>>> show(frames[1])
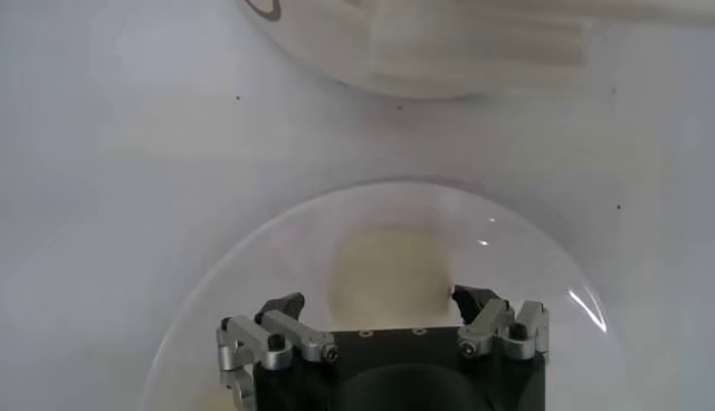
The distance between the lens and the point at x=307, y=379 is 13.7 cm.
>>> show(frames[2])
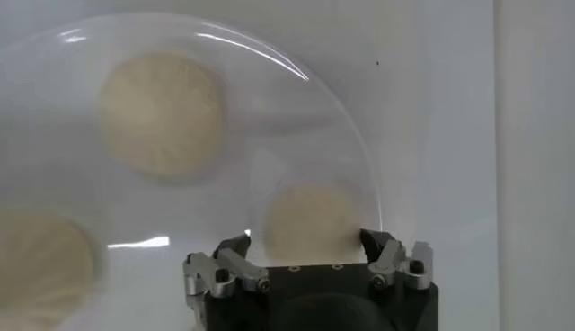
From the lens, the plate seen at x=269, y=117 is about 24.0 cm away.
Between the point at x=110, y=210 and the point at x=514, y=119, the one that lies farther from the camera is the point at x=514, y=119.
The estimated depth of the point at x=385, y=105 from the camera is 28.2 cm.
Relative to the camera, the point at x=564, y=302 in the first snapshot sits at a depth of 26.5 cm.
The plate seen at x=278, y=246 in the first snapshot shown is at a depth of 23.1 cm.
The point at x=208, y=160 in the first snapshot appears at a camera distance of 24.2 cm.
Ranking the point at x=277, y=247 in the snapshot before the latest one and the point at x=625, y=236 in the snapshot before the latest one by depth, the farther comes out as the point at x=625, y=236 in the snapshot before the latest one.
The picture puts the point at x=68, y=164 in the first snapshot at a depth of 22.8 cm.
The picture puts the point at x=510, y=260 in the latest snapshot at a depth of 32.9 cm.
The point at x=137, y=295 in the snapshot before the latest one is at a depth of 23.0 cm.
